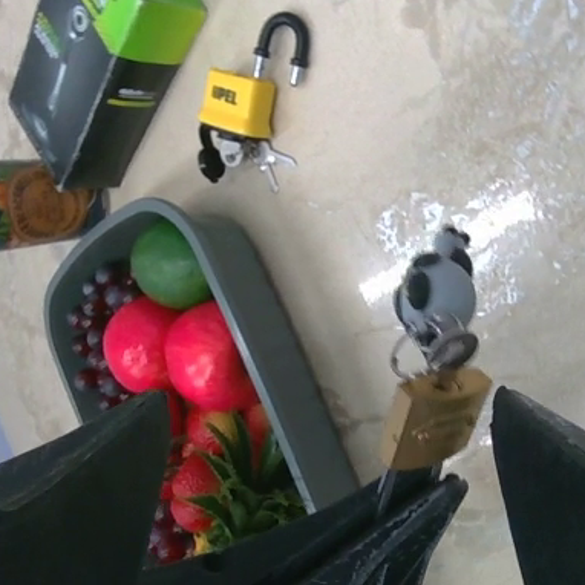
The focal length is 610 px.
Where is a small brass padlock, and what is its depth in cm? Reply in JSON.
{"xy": [437, 406], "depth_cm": 16.1}
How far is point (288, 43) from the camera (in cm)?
36.9
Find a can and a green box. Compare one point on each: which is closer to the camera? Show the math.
Can: pixel (5, 205), depth ≈ 46.5 cm
Green box: pixel (117, 23), depth ≈ 38.7 cm
Depths: 38.7 < 46.5
Answer: green box
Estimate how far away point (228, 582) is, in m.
0.171
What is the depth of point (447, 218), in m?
0.333
